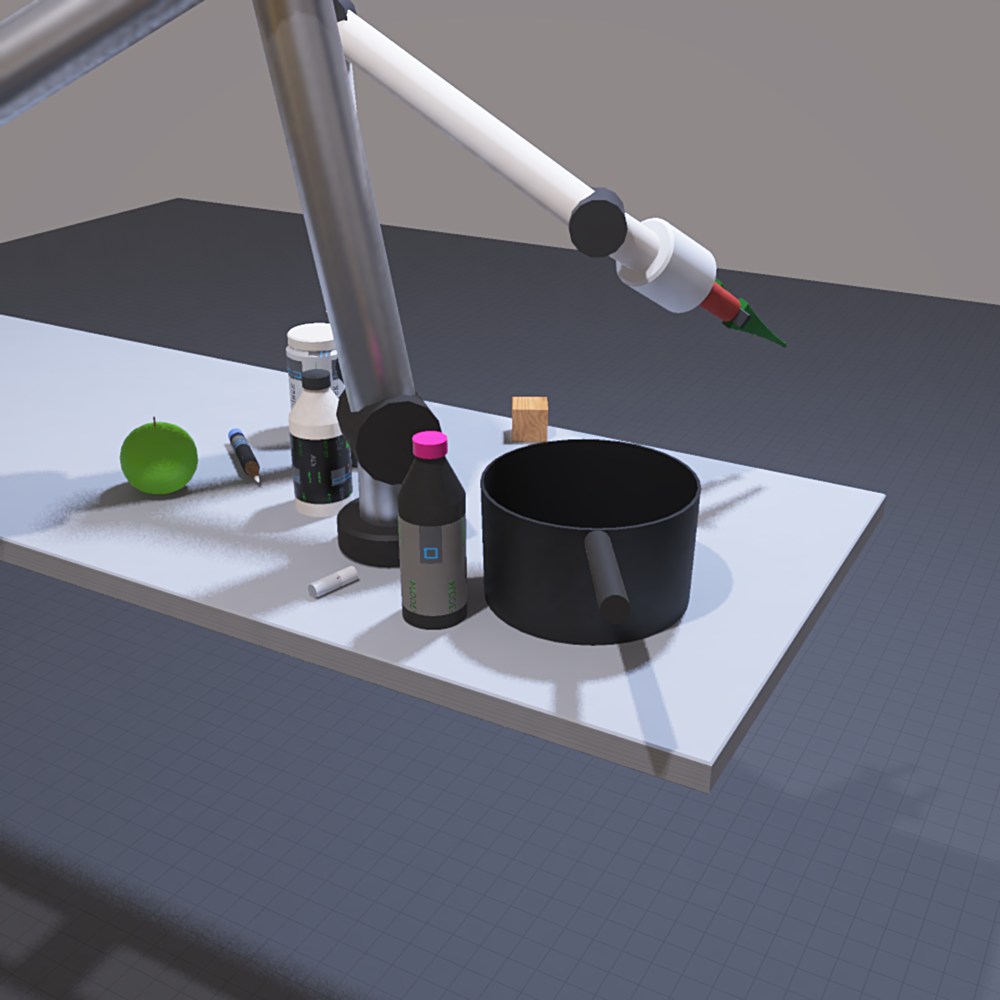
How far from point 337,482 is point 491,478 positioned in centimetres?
21.9

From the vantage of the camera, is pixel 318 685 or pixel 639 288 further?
pixel 318 685

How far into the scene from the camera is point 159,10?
97.7 cm

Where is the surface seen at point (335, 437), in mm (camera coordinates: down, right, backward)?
(-65, -171, -1277)

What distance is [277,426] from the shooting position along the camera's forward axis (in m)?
1.54

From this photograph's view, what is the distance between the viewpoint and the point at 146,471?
4.320 ft

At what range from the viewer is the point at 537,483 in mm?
1208

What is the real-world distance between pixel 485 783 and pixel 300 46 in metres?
1.57

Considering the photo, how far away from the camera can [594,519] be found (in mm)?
1235

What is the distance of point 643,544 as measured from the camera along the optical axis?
1.04m

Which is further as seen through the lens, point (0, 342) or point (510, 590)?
point (0, 342)

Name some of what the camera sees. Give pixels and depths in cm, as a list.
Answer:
- marker [244, 453]: 141.8 cm
- battery [332, 581]: 115.7 cm

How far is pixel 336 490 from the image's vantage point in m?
1.30

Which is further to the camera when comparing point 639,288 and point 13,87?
point 639,288

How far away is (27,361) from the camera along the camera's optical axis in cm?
177.2

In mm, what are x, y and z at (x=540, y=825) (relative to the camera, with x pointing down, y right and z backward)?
(578, 72, -2180)

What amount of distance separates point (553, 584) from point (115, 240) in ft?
18.60

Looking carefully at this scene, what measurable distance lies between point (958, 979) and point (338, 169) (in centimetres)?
154.2
